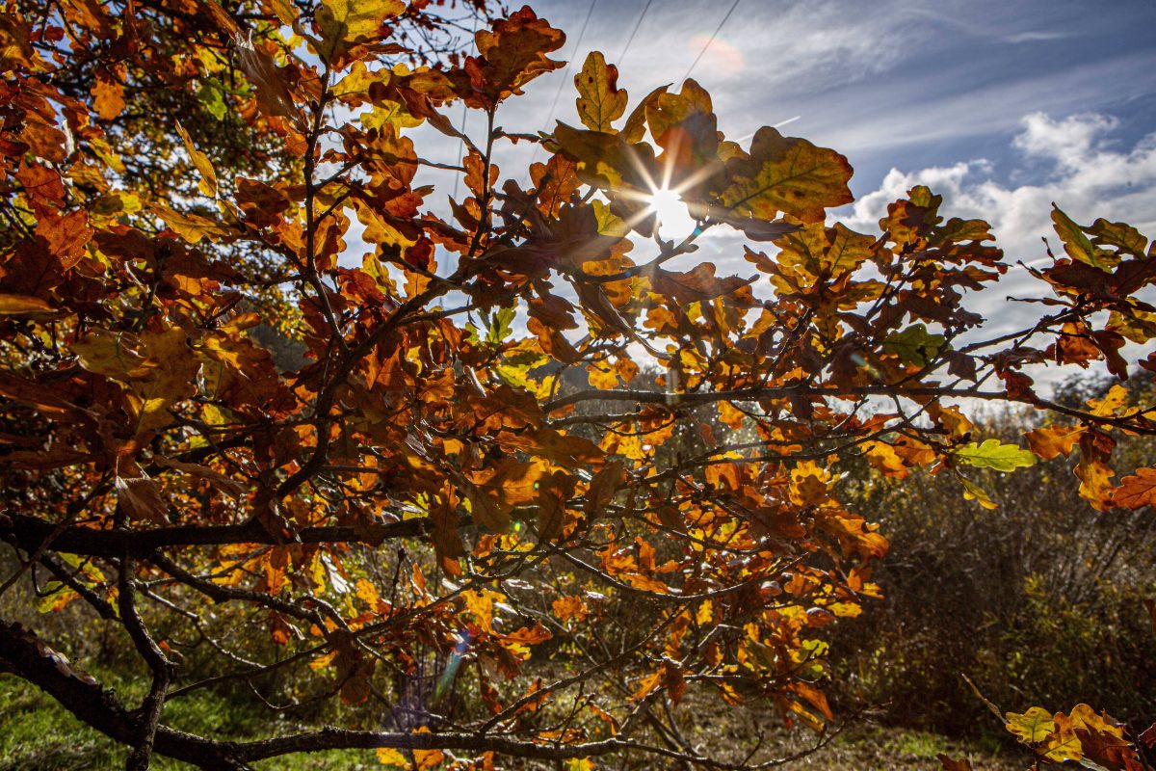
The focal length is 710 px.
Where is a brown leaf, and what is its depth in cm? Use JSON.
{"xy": [786, 178], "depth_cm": 47.1}
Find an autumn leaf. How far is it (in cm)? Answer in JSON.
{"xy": [599, 93], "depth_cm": 54.3}
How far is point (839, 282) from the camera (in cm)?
78.4
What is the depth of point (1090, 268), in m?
0.688
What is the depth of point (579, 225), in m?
0.499
